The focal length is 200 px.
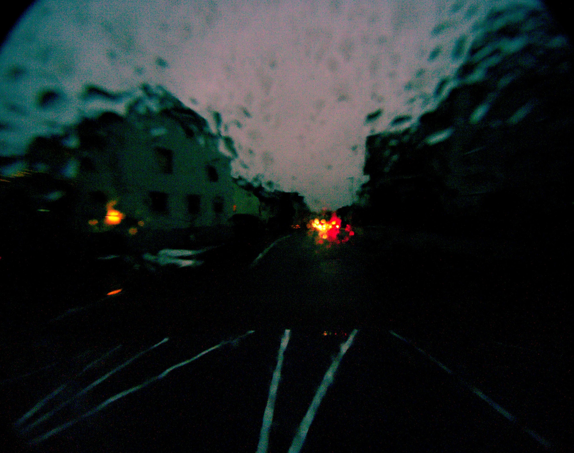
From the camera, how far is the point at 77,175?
10980mm

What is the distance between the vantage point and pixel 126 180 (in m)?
9.90

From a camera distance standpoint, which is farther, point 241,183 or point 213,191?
point 241,183

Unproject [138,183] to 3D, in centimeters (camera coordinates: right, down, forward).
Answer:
(-772, -232, 1044)

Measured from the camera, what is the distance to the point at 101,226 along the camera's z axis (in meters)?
10.5

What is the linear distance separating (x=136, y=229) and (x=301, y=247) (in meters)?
9.27

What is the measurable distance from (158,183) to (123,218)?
2.66 meters

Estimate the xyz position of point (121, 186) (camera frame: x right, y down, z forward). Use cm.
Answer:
(-802, -204, 971)

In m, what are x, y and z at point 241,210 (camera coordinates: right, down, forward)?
(-7.62, -3.04, 33.17)

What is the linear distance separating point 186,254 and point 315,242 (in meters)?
10.3

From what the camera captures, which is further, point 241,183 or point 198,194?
point 241,183

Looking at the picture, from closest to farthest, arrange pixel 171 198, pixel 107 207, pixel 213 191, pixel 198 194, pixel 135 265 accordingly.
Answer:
pixel 135 265 → pixel 107 207 → pixel 171 198 → pixel 198 194 → pixel 213 191

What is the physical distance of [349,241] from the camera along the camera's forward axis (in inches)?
661

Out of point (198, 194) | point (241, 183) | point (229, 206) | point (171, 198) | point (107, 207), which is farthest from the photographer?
point (241, 183)

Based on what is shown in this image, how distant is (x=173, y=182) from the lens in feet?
40.0

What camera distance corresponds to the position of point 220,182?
628 inches

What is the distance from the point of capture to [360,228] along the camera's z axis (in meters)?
20.0

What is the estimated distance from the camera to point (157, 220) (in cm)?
1132

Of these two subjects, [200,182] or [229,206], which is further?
[229,206]

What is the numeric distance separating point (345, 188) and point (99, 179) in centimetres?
2671

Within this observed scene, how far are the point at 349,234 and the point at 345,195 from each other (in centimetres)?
833

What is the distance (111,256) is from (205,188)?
6992 millimetres

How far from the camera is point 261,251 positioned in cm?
1245
